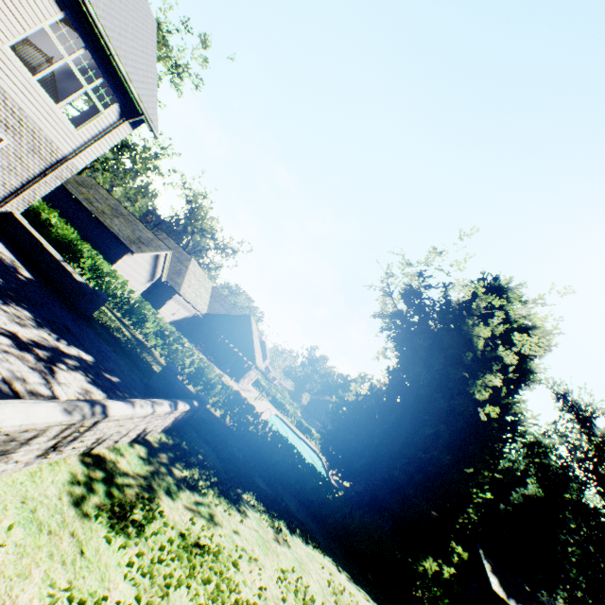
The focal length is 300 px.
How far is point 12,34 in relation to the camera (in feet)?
26.9

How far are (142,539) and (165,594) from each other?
2.72 feet

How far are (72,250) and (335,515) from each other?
22.7 meters

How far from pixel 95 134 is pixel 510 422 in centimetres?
3133

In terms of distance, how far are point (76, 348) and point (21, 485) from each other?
4920mm

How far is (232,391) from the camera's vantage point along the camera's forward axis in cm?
1767

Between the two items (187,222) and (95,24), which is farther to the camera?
(187,222)

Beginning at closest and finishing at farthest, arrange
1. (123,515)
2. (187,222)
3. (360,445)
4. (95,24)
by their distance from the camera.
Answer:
1. (123,515)
2. (95,24)
3. (360,445)
4. (187,222)

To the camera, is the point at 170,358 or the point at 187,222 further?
the point at 187,222

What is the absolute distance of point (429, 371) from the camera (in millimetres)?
18547

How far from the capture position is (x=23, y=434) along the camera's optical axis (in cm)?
331

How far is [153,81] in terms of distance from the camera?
44.1ft

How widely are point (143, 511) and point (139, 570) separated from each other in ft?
3.70

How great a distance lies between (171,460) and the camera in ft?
22.5

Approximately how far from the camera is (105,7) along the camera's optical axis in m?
9.70

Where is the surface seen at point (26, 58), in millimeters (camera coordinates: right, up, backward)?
(-12162, 10786, -13352)

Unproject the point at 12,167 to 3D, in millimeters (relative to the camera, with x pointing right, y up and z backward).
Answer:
(-9720, 4519, -10148)

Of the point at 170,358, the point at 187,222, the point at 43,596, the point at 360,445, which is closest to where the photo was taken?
the point at 43,596

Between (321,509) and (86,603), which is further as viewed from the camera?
(321,509)

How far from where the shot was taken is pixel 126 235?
967 inches

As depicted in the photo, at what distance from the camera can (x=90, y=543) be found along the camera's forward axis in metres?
3.68

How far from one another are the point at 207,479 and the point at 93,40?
44.3 ft

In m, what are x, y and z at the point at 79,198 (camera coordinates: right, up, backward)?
(-18.43, 8.65, -25.05)
